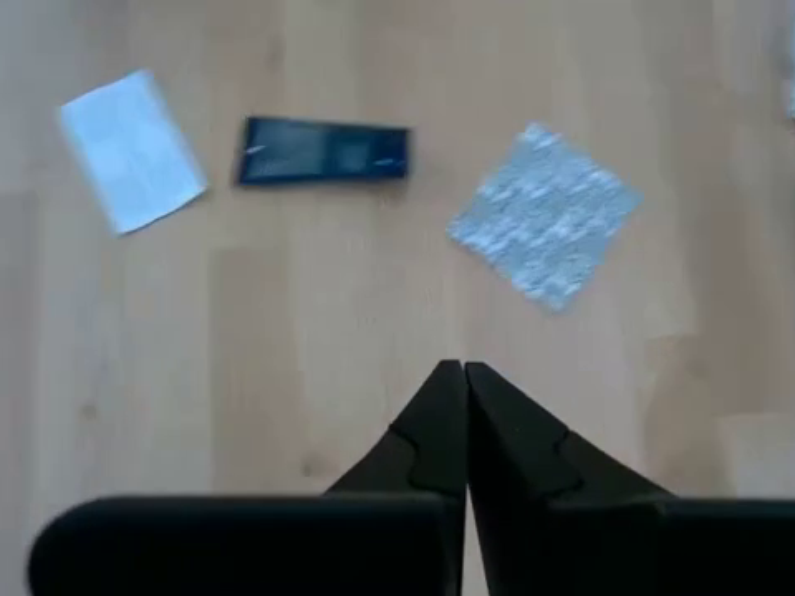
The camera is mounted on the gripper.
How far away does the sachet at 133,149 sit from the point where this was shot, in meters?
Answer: The depth is 0.314 m.
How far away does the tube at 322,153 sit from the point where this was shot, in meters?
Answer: The depth is 0.303 m.
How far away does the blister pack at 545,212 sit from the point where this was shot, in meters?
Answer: The depth is 0.324 m.
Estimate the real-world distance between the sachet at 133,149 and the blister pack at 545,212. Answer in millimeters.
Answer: Estimated: 247 mm.
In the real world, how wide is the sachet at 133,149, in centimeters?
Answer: It's about 5.9 cm across.
